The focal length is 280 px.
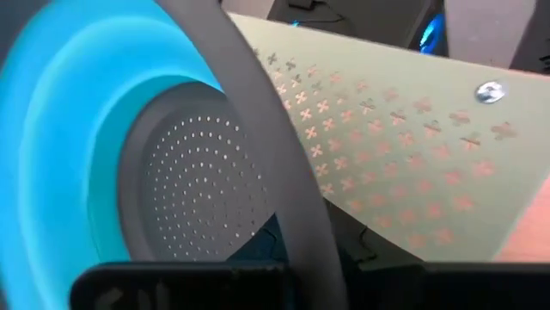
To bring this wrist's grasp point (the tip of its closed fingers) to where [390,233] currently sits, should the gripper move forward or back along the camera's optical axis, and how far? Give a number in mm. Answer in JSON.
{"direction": "forward", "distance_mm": 19}

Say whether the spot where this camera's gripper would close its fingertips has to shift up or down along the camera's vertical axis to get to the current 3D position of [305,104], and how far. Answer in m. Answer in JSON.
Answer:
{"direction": "up", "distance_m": 0.048}

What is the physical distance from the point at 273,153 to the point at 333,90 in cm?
10.1

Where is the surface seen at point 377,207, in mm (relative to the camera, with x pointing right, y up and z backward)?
(49, -24, -132)

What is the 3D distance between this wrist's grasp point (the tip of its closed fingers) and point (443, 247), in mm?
64

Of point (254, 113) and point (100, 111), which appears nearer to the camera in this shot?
point (254, 113)

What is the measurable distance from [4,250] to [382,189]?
0.207 m

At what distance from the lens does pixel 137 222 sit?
0.181 metres

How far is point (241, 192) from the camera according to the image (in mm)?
140

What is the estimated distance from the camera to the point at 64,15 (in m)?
0.124

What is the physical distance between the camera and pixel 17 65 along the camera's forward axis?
0.447ft

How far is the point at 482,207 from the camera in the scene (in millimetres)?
111

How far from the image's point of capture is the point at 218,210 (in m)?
0.149

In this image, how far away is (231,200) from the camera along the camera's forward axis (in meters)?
0.144

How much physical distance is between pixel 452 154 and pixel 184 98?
13.2 cm

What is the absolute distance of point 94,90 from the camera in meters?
0.148

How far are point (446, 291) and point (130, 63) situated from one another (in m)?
0.152

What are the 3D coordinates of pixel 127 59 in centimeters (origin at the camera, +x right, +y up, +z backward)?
(-7.3, 4.7, -13.5)

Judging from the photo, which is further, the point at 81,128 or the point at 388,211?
the point at 81,128

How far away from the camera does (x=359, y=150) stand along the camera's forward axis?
14.0cm

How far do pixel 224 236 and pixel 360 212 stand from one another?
0.072m

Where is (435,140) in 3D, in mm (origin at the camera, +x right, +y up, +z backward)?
(71, 7, -122)

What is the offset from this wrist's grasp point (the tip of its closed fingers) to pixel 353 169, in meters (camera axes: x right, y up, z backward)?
(0.029, 0.012, -0.032)

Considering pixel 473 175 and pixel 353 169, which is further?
pixel 353 169

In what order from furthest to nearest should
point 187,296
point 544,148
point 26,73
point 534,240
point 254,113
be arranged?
point 534,240 > point 26,73 > point 544,148 > point 254,113 > point 187,296

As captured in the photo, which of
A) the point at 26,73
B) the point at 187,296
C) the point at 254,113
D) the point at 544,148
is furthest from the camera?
the point at 26,73

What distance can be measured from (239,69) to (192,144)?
9.6 centimetres
